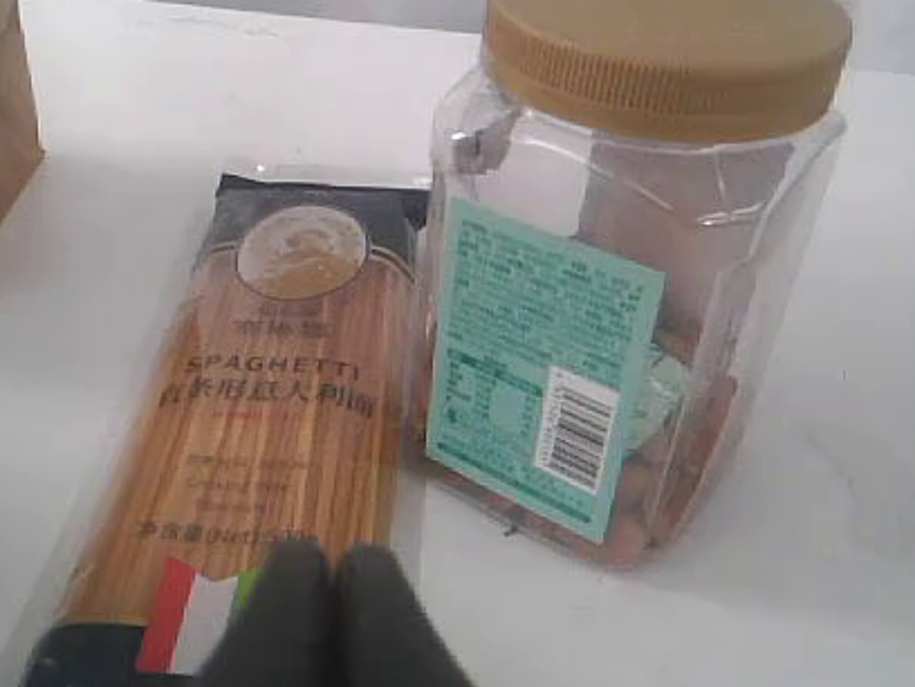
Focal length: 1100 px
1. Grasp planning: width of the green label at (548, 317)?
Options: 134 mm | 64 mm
64 mm
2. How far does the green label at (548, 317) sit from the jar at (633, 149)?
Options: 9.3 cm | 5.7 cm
5.7 cm
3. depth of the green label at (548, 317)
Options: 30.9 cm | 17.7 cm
30.9 cm
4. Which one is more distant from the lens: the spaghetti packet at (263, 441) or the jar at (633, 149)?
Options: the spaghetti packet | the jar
the spaghetti packet
